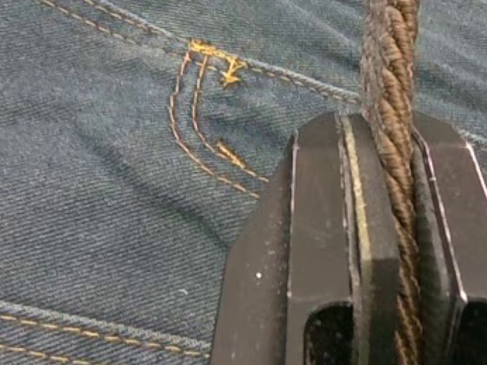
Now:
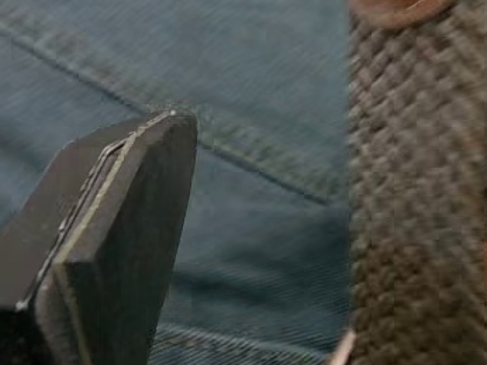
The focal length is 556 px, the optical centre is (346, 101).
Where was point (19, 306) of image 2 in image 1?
on the gripper
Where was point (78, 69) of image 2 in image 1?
out of view
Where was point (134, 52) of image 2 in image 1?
out of view
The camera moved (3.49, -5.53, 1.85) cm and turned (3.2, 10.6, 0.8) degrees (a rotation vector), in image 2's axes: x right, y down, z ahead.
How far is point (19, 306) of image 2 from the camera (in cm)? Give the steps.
Same point in image 1: it moves with the camera, so can't triangulate
Depth ≈ 5.2 cm
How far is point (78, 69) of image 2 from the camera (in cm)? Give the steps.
Same point in image 1: out of view, so can't triangulate
Depth ≈ 19.1 cm
